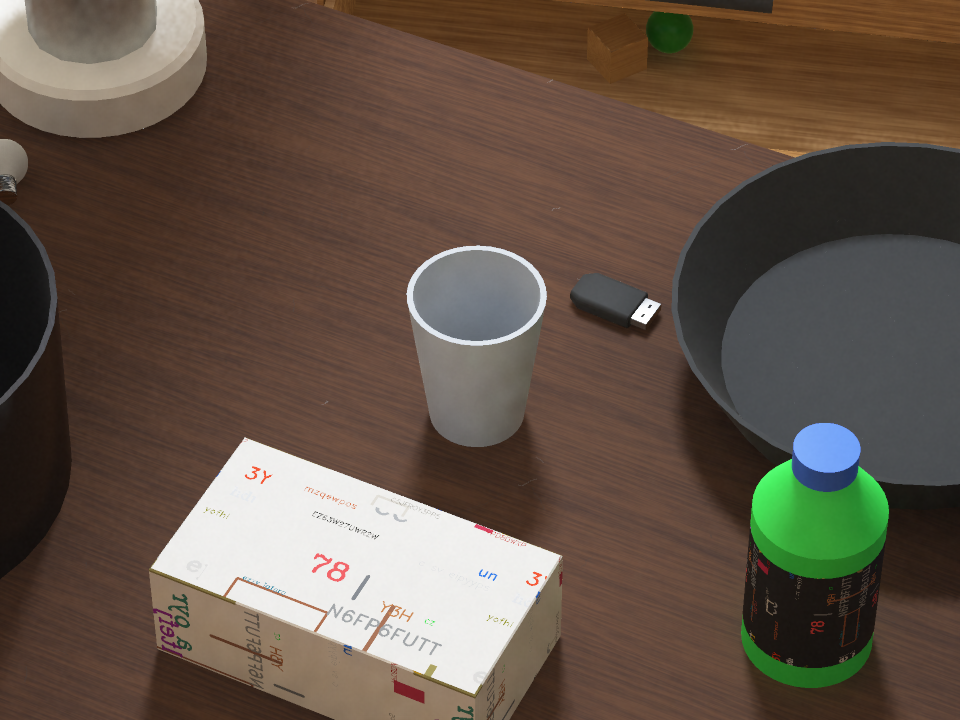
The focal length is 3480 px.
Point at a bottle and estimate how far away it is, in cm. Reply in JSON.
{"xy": [814, 562], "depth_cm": 156.5}
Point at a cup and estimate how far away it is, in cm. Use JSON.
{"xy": [476, 340], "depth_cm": 174.8}
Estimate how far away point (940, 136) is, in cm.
284.9
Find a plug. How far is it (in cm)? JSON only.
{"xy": [614, 301], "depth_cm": 179.2}
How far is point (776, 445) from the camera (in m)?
1.675
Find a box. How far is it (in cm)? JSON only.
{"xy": [353, 596], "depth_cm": 159.1}
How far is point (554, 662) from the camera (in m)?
1.641
